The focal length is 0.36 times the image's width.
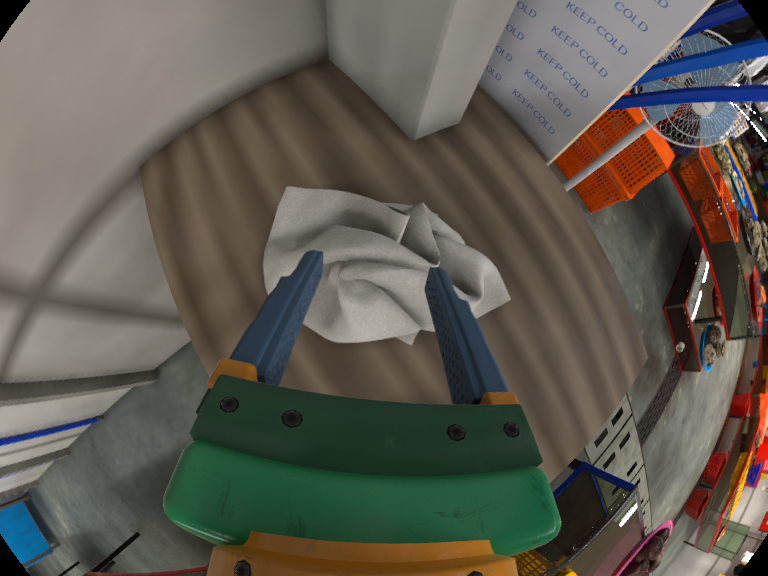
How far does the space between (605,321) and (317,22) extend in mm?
546

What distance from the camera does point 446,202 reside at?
10.91 inches

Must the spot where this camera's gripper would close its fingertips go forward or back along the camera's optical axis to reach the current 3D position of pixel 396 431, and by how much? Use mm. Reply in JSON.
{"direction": "back", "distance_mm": 113}

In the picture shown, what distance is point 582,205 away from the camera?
1.261 metres

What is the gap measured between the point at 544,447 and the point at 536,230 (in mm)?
255

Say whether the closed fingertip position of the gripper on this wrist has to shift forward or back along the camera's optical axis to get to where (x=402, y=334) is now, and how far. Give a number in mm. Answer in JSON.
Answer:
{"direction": "forward", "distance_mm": 70}

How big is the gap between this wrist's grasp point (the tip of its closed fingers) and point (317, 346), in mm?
112

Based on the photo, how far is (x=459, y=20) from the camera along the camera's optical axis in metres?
0.133

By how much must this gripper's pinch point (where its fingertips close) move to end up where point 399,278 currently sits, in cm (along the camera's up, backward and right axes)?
(-0.3, -3.9, 1.7)

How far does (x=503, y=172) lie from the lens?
0.960 feet

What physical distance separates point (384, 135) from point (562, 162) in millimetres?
1588

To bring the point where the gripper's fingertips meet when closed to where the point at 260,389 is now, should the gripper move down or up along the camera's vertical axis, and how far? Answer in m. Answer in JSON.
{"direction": "down", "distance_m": 0.035}

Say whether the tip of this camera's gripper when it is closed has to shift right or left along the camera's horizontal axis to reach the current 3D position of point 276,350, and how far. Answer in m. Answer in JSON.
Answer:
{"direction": "left", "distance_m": 0.030}

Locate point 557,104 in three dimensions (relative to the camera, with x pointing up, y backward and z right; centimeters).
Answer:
(23.1, -24.2, 21.8)

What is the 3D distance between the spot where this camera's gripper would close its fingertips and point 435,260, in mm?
76

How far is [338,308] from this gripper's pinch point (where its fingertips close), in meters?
0.081

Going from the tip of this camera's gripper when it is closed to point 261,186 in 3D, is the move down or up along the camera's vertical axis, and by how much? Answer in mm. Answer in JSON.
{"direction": "up", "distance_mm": 99}

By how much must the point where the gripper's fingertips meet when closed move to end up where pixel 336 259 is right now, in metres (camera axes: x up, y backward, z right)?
(0.012, -0.050, -0.033)

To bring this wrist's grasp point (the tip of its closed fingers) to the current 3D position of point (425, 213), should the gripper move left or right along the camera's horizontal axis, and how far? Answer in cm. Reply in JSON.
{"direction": "right", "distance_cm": 4.1}

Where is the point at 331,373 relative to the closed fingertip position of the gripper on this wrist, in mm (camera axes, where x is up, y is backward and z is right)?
(-88, -71, -42)
